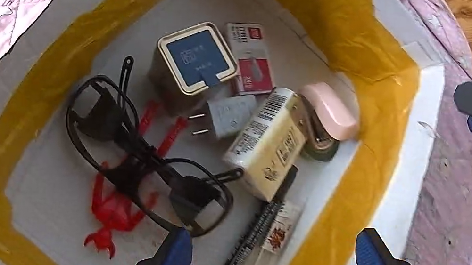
Q1. If this photo were printed as a transparency, would the pink stapler at [330, 112] appear on the right or left when viewed face-up?
A1. Right

Q2. A horizontal scan of the image sees the pink stapler at [330, 112] before the black marker at [250, 246]. At which edge, right or left, does the scan finish?
A2. Left

Q3. To grab the grey plug at [226, 116] from the side while staying clear of the red clip at [115, 218], approach from its right or left side, camera's view?
A3. Right

